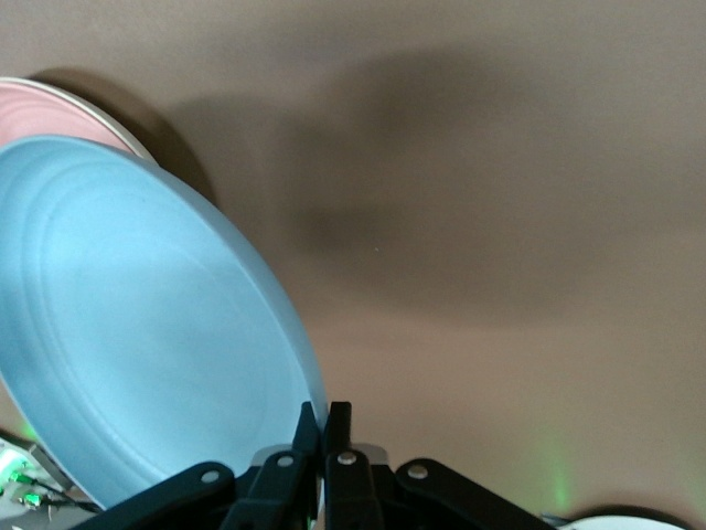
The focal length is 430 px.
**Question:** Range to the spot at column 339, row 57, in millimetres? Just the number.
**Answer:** 248

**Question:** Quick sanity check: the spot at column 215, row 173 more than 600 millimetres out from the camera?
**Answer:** no

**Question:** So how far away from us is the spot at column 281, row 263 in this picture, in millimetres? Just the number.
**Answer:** 352

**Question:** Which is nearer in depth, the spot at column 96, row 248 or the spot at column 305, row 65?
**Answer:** spot at column 96, row 248

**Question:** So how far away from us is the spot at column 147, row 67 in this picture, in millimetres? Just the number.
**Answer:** 281

